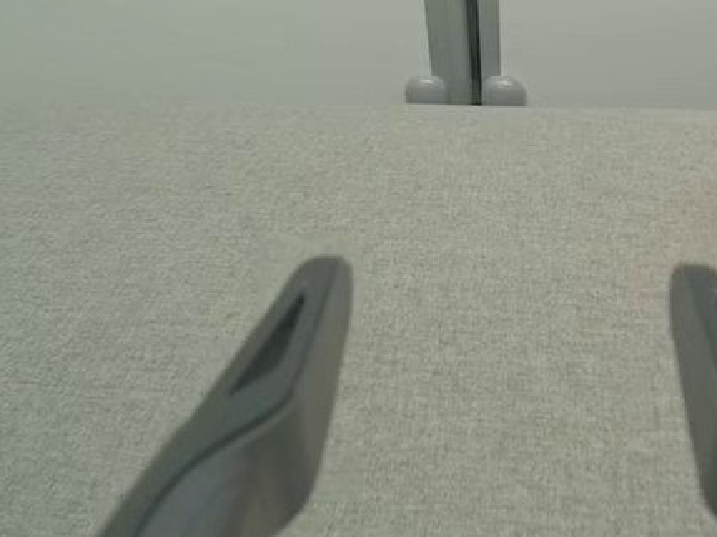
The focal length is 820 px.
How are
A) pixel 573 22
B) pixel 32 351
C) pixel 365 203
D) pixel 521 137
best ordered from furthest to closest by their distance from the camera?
pixel 573 22 → pixel 521 137 → pixel 365 203 → pixel 32 351

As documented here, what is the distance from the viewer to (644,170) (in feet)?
1.195

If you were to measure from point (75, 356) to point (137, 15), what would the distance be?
0.556 meters

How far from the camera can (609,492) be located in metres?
0.228

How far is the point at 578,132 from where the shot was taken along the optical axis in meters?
0.411

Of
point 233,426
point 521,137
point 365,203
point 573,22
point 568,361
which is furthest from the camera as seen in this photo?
point 573,22

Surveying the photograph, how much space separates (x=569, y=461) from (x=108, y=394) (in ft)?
0.503

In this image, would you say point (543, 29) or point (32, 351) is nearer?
point (32, 351)

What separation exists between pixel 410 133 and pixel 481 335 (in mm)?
167

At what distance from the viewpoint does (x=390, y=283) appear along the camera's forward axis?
1.033 ft

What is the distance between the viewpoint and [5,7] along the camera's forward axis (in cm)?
82.5

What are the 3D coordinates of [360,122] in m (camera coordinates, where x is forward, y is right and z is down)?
(0.447, 0.002, -0.080)

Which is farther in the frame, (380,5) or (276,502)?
(380,5)

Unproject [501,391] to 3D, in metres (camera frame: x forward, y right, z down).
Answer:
(0.263, 0.046, 0.040)

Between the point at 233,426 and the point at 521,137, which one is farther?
the point at 521,137

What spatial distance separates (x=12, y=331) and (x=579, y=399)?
20.7cm

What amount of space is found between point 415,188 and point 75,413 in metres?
0.167

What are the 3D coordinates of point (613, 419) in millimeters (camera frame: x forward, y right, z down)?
(247, 79, 47)

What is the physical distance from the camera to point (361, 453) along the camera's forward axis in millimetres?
253

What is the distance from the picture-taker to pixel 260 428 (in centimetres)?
8.5

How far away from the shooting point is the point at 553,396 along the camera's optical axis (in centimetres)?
25.9

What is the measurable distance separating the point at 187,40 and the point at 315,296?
739mm

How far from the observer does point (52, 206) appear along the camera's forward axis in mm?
398
